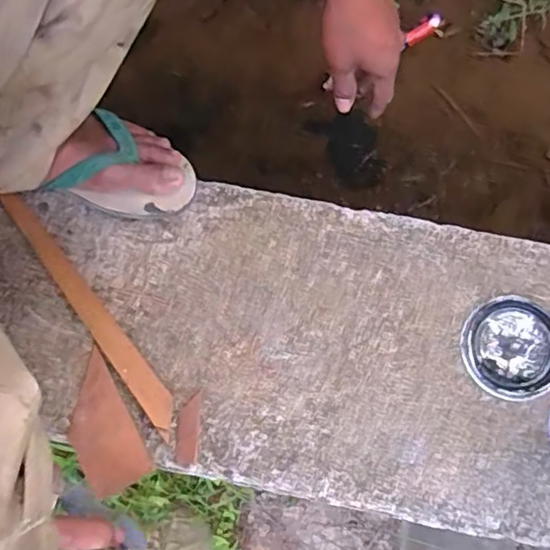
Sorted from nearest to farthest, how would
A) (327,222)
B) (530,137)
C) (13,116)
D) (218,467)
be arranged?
(13,116)
(218,467)
(327,222)
(530,137)

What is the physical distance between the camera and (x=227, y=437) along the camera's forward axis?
1.901ft

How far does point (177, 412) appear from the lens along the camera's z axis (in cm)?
58.6

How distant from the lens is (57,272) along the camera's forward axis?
62.5 cm

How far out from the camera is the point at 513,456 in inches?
22.37

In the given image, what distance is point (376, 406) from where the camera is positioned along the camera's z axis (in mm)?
584

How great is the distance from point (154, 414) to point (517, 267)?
396 mm

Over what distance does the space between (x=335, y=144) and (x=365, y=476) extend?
1053 millimetres

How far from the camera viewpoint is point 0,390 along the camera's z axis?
287 millimetres

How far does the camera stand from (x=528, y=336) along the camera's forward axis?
1.957 ft

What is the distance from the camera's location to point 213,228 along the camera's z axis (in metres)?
0.635

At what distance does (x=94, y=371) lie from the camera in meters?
0.597

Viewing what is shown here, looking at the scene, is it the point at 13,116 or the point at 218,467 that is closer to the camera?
the point at 13,116

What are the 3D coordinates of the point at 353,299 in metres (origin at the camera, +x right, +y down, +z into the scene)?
(0.080, 0.026, 0.611)

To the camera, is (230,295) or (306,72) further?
(306,72)

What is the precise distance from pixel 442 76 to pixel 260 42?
1.476 feet

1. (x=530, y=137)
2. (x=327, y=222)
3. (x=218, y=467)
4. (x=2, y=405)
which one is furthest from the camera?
(x=530, y=137)

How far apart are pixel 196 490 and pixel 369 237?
2.239ft

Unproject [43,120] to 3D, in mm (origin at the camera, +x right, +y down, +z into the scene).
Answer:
(-201, -134, 542)

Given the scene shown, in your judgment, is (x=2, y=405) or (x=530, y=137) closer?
(x=2, y=405)

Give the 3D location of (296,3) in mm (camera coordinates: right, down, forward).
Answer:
(52, -641, 1466)

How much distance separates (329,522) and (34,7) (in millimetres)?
992

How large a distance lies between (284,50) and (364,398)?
44.10 inches
